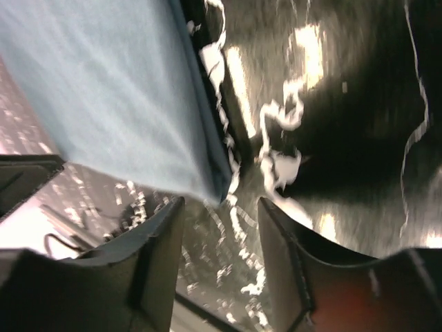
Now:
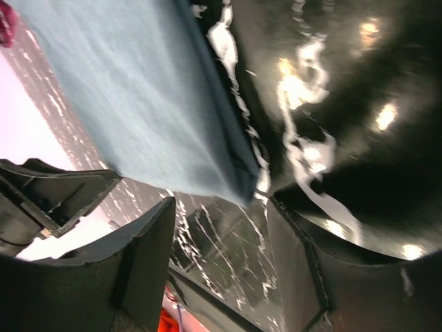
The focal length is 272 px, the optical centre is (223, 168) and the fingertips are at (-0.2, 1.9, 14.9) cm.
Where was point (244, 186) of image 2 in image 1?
[218, 187]
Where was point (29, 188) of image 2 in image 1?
out of view
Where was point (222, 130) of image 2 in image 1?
[205, 137]
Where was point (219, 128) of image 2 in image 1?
[203, 136]
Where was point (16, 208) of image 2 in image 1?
out of view
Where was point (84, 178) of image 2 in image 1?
[21, 168]
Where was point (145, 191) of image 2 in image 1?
[98, 179]
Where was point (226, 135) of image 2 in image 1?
[207, 142]
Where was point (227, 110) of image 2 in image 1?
[210, 120]
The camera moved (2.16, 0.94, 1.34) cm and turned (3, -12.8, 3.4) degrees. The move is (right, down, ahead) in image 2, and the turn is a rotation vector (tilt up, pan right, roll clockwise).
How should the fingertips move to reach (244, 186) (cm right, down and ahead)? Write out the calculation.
Same point in image 1: (218, 187)
Lens distortion: small
With the camera's turn undone = (218, 187) rotated by (-3, 12.8, -3.4) degrees = (281, 200)
Shift in x = 281 − 244 = 37 px
Pixels from centre = 281 − 223 = 58 px
Depth = (focal length × move right − pixels from centre × move ahead) / shift = (272 × 2.16 − 58 × 1.34) / 37 = (587.52 − 77.72) / 37 = 509.8 / 37 = 13.8 cm
Right of the camera = (x − centre x) × depth / focal length = (244 − 223) × 13.8 / 272 = 1.1 cm
Down from the camera = (y − centre y) × depth / focal length = (186 − 168) × 13.8 / 272 = 0.9 cm
From the fingertips = (right, down, depth) − fingertips = (1.1, 0.9, 13.8) − (-0.2, 1.9, 14.9) = (1.3, -1.0, -1.1) cm
Would closing now pinch that exact spot? maybe
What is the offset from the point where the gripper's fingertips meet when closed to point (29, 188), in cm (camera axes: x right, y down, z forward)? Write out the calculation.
Same point in image 1: out of view, so can't triangulate
Estimated depth ≈ 28.6 cm
Right of the camera ≈ -20.8 cm
Down from the camera ≈ 2.1 cm
From the fingertips = (right, down, depth) − fingertips = (-20.8, 2.1, 28.6) − (-0.2, 1.9, 14.9) = (-20.6, 0.2, 13.7) cm
Would closing now pinch that exact spot? no
